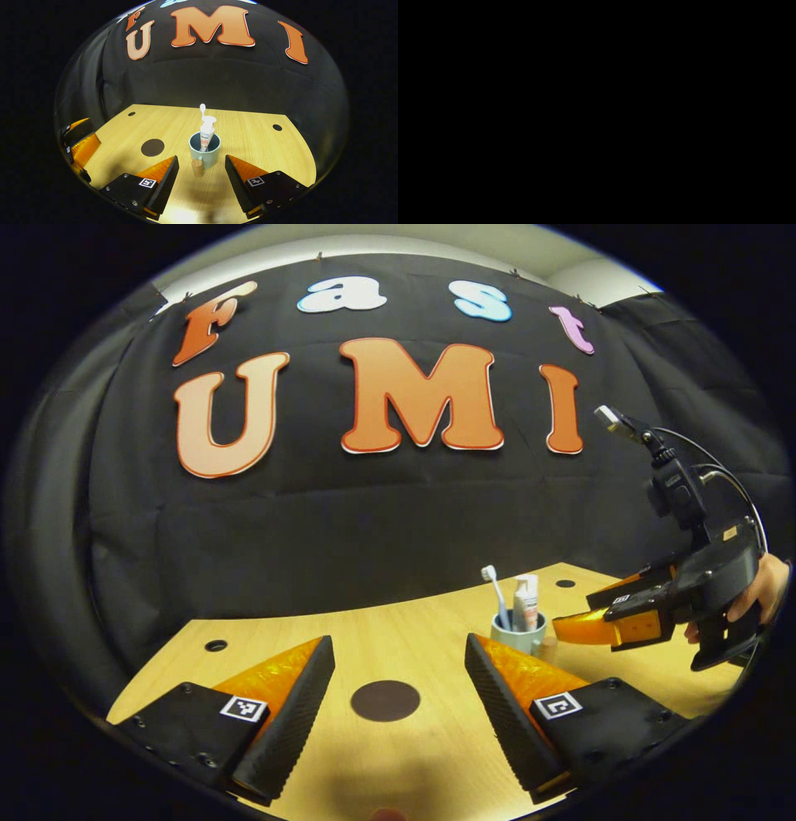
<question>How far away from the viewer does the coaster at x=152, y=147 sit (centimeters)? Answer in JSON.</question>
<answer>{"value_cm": 28.8}</answer>
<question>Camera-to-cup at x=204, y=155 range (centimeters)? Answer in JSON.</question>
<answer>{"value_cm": 18.5}</answer>
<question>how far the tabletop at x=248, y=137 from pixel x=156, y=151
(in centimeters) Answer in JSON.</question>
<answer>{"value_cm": 32.1}</answer>
